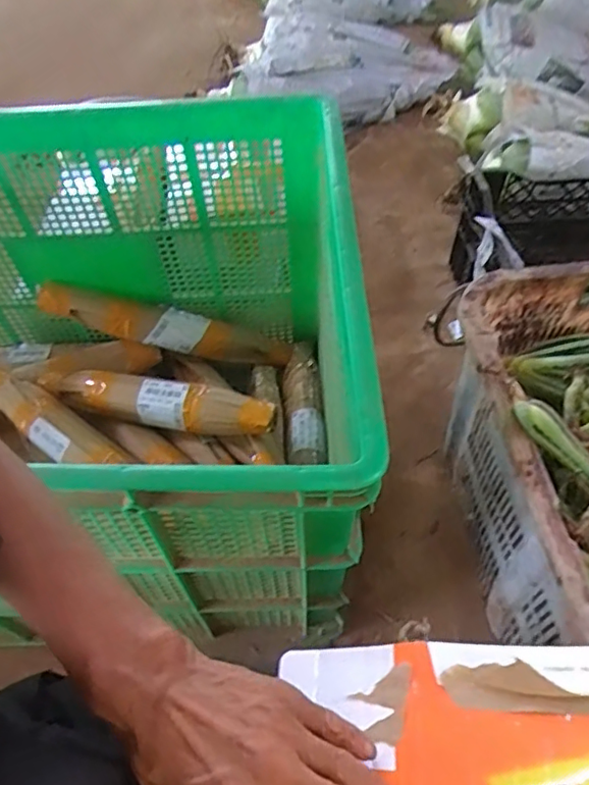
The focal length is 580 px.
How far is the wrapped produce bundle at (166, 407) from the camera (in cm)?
88.2
